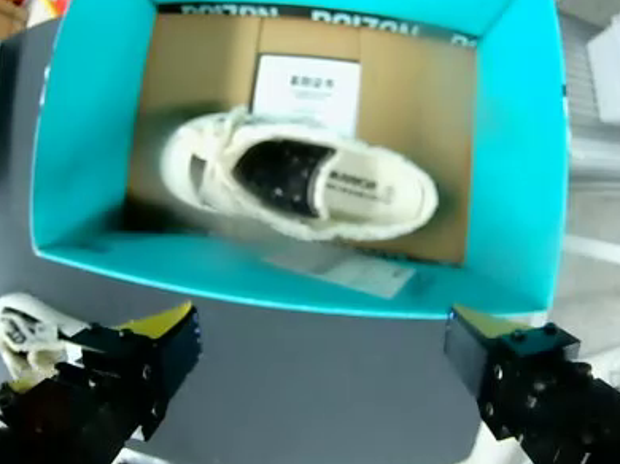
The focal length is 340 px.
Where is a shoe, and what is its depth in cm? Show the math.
Pixel: (315, 183)
Edge pixels: (283, 232), (315, 126)
Size in pixels = √((315 − 283)² + (232 − 126)²) = 111 px
Physical size ≈ 8.4 cm
Depth = focal length × physical size ÷ size in pixels = 340 × 8.4 ÷ 111 = 25.7 cm
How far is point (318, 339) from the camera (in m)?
0.35
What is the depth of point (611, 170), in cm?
35.2
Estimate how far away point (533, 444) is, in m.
0.05
